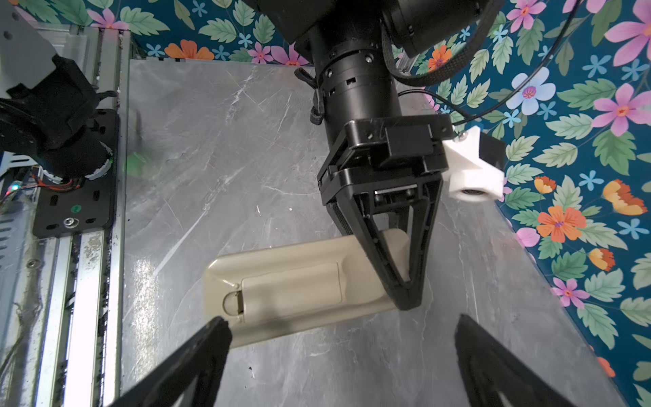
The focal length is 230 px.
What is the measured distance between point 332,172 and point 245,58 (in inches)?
24.03

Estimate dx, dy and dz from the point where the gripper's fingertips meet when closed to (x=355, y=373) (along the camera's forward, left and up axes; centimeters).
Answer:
(21.2, -2.0, -17.3)

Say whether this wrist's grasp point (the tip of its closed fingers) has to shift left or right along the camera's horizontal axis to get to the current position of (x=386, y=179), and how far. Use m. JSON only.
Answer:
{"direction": "right", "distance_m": 0.027}

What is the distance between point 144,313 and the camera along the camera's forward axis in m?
0.273

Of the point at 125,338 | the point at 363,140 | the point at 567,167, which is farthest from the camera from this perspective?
the point at 567,167

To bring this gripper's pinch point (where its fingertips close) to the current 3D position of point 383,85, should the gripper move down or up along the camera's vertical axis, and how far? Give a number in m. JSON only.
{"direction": "up", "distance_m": 0.118}

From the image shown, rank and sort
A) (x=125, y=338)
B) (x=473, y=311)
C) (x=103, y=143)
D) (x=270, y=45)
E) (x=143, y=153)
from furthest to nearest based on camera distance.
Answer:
1. (x=270, y=45)
2. (x=473, y=311)
3. (x=143, y=153)
4. (x=103, y=143)
5. (x=125, y=338)

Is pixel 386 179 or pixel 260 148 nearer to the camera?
pixel 386 179

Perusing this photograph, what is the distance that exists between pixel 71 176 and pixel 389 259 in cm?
41.9

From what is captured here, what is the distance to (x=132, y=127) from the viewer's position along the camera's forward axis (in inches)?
14.99

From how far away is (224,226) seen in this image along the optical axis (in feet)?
1.142

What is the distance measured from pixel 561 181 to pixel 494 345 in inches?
22.38

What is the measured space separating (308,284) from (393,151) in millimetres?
85

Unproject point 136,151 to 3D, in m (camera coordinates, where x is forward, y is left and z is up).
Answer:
(0.363, 0.328, 0.067)

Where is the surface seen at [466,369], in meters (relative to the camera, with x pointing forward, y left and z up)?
(0.085, -0.046, -0.060)

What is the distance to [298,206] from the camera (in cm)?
40.1

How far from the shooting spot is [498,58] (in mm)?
537

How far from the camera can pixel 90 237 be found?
291 millimetres

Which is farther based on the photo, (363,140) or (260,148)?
(260,148)

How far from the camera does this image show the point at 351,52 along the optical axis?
146mm

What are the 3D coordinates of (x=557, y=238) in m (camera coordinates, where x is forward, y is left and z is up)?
(0.487, -0.462, -0.086)

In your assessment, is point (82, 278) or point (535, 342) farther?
point (535, 342)

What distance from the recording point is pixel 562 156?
46.2 centimetres

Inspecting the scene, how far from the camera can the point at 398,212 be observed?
17.6cm

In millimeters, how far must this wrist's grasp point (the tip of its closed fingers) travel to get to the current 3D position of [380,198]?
66

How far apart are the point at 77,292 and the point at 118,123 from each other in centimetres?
24.9

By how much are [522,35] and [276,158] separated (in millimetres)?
577
